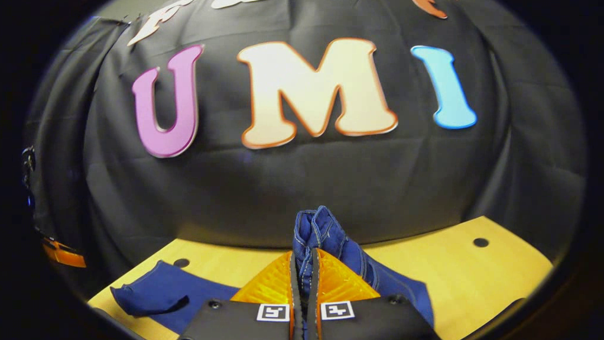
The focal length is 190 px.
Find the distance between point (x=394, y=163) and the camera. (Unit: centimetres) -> roughly 39.7 centimetres
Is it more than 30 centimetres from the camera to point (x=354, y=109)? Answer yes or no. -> yes
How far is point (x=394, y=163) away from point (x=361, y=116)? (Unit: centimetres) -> roughly 14.4 centimetres
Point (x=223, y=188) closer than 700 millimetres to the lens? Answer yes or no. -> yes
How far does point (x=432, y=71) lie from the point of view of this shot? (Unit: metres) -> roughly 0.343 metres
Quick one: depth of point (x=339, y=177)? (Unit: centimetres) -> roughly 41.0 centimetres
